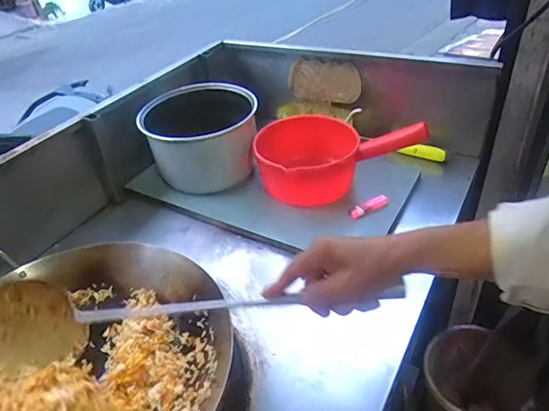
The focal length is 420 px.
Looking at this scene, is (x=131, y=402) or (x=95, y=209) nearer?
(x=131, y=402)

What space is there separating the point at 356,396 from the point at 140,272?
0.33m

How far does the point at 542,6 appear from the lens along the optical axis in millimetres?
885

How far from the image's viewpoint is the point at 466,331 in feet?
3.79

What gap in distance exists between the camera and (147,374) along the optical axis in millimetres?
545

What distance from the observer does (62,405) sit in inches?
17.70

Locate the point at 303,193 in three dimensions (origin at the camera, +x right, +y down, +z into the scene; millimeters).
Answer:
(51, -21, 738)

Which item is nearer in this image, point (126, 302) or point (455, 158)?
point (126, 302)

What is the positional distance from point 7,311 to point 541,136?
1.06 meters

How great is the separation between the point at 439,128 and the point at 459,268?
2.222 ft

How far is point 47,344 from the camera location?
51.2cm

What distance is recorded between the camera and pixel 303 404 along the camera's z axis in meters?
0.52

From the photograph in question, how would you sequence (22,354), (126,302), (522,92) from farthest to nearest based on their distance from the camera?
1. (522,92)
2. (126,302)
3. (22,354)

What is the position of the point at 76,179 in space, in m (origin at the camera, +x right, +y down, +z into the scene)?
(-0.380, -0.051, 0.821)

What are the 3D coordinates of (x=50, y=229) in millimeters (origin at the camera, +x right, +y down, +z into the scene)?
(-420, 45, 802)

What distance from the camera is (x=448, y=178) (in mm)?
836

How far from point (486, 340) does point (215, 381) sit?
96.0 cm

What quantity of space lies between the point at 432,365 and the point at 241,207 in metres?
0.80

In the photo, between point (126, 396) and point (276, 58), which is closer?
point (126, 396)

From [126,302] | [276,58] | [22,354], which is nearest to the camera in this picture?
[22,354]

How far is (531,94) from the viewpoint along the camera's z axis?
81.6cm

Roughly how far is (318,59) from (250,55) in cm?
15.3

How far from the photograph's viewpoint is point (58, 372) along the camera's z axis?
18.71 inches
